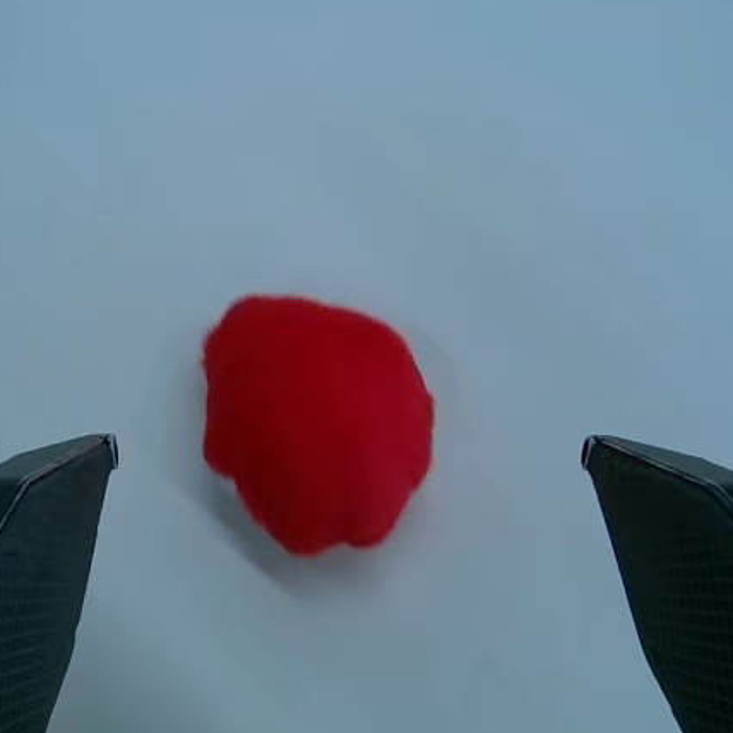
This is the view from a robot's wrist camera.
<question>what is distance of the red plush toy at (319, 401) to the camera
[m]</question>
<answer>roughly 0.154 metres</answer>
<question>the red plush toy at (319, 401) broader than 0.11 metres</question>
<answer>no</answer>
